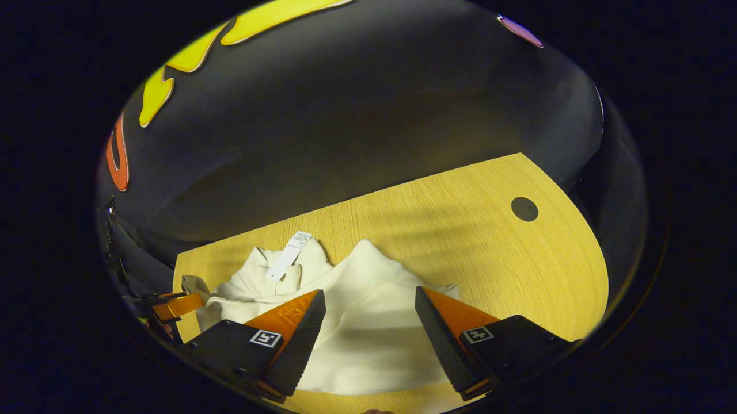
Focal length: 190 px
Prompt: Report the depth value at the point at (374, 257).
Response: 23.5 centimetres, roughly.

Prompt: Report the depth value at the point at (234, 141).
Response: 19.8 centimetres, roughly.

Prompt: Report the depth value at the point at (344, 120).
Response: 21.6 centimetres, roughly.

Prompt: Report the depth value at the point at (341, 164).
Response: 28.0 centimetres, roughly.

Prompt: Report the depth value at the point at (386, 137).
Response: 25.1 centimetres, roughly.

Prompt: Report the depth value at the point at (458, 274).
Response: 20.8 centimetres, roughly.

